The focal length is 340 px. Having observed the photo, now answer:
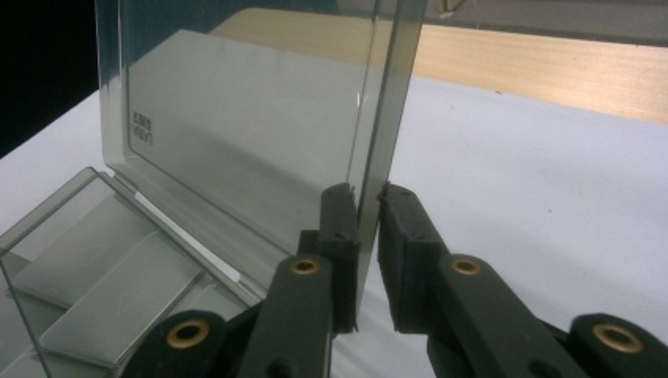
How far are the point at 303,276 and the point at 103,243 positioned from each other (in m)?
0.170

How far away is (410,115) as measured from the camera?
22.0cm

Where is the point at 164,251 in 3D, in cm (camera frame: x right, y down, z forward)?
(-8.0, 2.9, 16.2)

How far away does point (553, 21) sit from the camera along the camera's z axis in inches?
50.10

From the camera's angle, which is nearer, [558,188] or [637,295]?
[637,295]

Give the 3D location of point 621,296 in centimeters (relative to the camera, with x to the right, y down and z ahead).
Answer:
(10.9, 4.0, 12.8)

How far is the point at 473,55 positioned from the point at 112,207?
0.275 meters

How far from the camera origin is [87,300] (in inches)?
5.72

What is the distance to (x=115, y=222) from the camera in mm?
188

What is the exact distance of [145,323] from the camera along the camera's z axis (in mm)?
170

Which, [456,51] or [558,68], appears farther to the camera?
[456,51]

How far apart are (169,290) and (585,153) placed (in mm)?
219

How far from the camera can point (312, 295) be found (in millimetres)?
61

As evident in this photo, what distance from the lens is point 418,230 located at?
0.078 meters

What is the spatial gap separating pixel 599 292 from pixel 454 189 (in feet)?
0.239

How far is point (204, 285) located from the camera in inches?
7.17

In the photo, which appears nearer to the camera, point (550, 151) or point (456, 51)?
point (550, 151)
